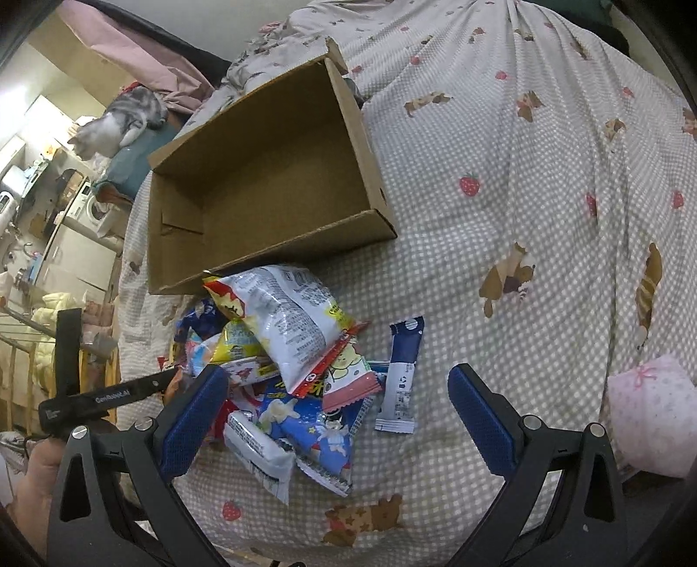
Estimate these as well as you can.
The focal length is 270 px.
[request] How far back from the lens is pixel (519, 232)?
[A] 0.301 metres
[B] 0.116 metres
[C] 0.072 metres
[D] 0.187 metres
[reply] [D] 0.187 metres
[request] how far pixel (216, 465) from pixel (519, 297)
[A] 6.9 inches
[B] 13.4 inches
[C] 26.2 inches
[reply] [B] 13.4 inches
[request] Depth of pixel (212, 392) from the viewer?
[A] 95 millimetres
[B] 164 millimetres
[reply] [A] 95 millimetres
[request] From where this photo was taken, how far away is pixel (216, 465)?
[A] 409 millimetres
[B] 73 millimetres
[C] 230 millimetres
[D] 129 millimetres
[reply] [C] 230 millimetres
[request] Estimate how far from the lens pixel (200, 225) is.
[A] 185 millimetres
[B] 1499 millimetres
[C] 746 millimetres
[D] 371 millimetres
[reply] [D] 371 millimetres
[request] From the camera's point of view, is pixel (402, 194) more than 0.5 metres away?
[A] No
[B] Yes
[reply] [A] No
